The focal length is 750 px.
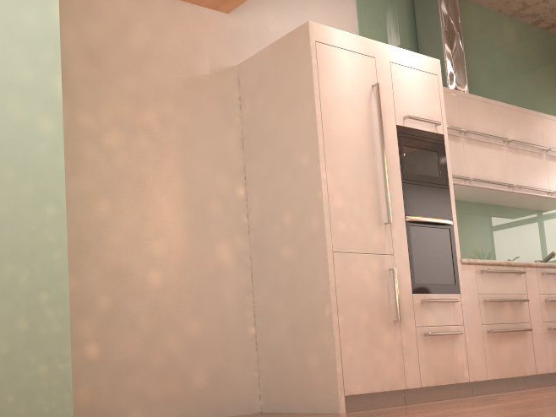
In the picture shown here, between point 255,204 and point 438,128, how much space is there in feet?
4.44

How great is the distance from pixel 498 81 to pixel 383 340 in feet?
11.5

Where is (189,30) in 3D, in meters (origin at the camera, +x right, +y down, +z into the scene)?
(-0.56, -1.13, 4.84)

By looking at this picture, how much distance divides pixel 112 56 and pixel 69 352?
256 centimetres

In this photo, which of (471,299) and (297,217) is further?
(471,299)

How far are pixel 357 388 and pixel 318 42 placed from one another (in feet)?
6.66

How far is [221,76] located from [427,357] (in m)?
2.22

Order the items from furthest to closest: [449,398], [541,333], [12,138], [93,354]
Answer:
1. [541,333]
2. [449,398]
3. [93,354]
4. [12,138]

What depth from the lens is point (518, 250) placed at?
21.6ft

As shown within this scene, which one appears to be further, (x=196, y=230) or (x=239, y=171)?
(x=239, y=171)

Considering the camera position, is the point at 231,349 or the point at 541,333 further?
the point at 541,333

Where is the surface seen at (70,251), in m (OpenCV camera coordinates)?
(-1.12, 0.23, 4.01)

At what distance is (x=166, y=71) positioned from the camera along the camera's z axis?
466cm

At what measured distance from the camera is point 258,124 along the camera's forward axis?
189 inches

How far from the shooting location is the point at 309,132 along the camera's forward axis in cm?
440

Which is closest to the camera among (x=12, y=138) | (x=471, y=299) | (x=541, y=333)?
(x=12, y=138)

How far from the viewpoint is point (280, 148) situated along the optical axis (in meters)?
4.59

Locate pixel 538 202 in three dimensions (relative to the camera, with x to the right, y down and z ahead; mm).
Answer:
(2267, -51, 6540)

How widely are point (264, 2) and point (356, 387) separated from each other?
275 cm

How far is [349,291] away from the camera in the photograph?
424 cm

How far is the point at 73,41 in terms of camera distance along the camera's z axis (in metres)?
4.30

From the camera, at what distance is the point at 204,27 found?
492 centimetres

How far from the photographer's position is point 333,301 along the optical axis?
4.15 metres
